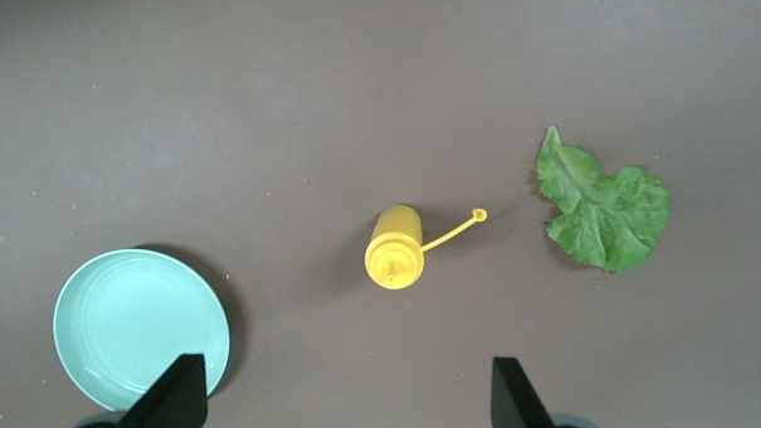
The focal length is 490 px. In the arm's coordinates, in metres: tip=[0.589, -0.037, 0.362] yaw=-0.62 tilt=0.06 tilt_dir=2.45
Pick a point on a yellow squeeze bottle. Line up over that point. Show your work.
Yellow squeeze bottle: at (395, 252)
Going straight down, the gripper lands at: (387, 229)
Error right in the picture ≈ 0.008 m
Error up in the picture ≈ -0.013 m
Picture right, in the arm's axes = (cos(yaw), sin(yaw)) = (cos(-0.62), sin(-0.62)) = (0.814, -0.581)
Picture up, in the arm's axes = (-sin(yaw), cos(yaw)) = (0.581, 0.814)
Move = error right × picture right + error up × picture up = 0.008 × (0.814, -0.581) + (-0.013) × (0.581, 0.814) = (-0.001, -0.015) m
New position = tip + move = (0.589, -0.037) + (-0.001, -0.015) = (0.588, -0.052) m
Length of the move = √((-0.001)² + (-0.015)²) = 0.015 m
Lined up already (within 0.02 m)? 0.015 < 0.02, so yes
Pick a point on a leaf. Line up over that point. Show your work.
Leaf: at (610, 223)
Going straight down, the gripper lands at: (387, 229)
Error right in the picture ≈ 0.228 m
Error up in the picture ≈ -0.017 m
Picture right, in the arm's axes = (cos(yaw), sin(yaw)) = (cos(-0.62), sin(-0.62)) = (0.814, -0.581)
Picture up, in the arm's axes = (-sin(yaw), cos(yaw)) = (0.581, 0.814)
Move = error right × picture right + error up × picture up = 0.228 × (0.814, -0.581) + (-0.017) × (0.581, 0.814) = (0.176, -0.146) m
New position = tip + move = (0.589, -0.037) + (0.176, -0.146) = (0.765, -0.183) m
Length of the move = √(0.176² + (-0.146)²) = 0.229 m
Lined up already (within 0.02 m)? 0.229 ≥ 0.02, so no
